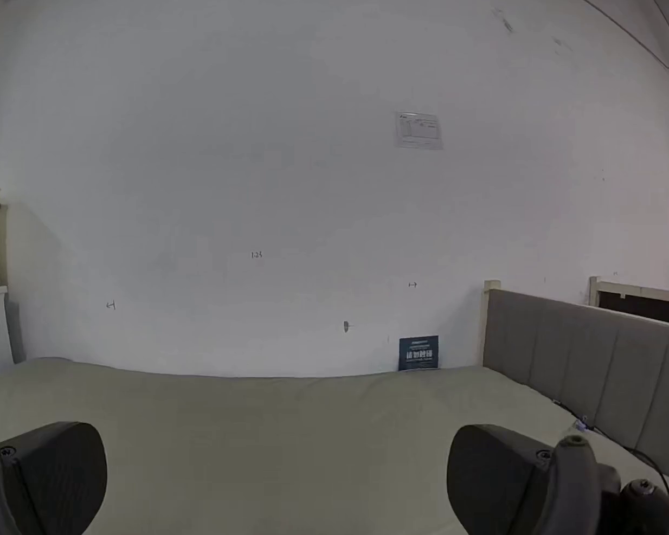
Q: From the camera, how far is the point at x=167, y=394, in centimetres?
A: ~84.8 centimetres
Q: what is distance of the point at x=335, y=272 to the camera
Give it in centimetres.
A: ~116.8 centimetres
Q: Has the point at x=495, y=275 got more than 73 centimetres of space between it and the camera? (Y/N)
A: Y
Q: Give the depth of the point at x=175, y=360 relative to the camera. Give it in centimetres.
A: ~107.7 centimetres
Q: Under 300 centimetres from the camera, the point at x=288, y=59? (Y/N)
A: Y
